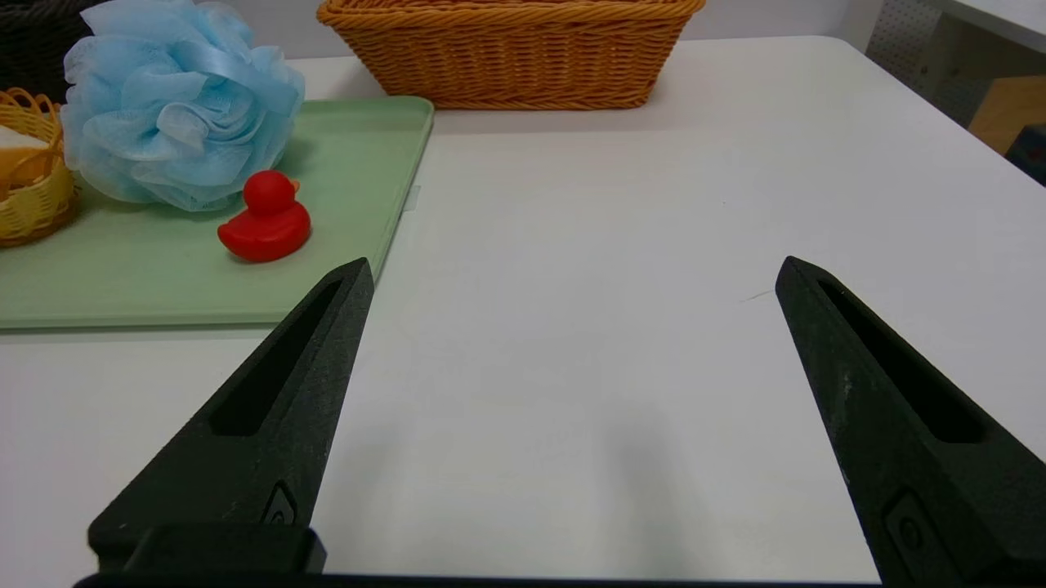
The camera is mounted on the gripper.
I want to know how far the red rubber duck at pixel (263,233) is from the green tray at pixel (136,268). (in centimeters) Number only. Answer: 8.6
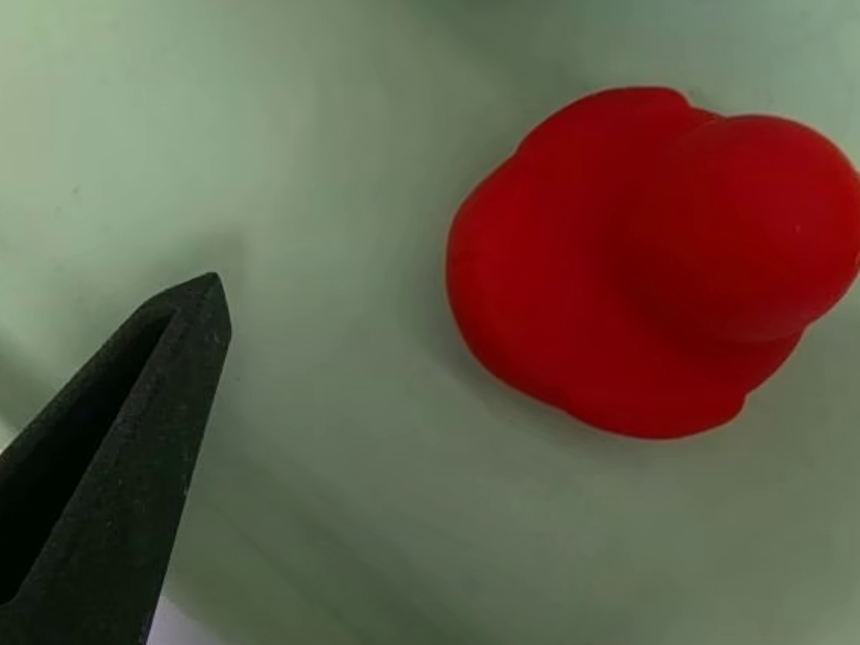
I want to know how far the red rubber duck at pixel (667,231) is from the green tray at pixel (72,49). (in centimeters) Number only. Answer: 9.0
